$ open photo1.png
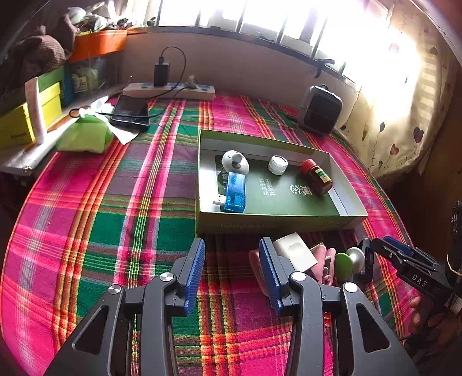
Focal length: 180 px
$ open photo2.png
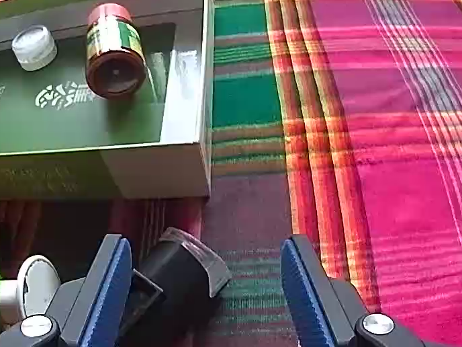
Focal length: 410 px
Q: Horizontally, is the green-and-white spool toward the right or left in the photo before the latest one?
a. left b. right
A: b. right
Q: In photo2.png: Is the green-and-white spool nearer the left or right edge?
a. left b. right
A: a. left
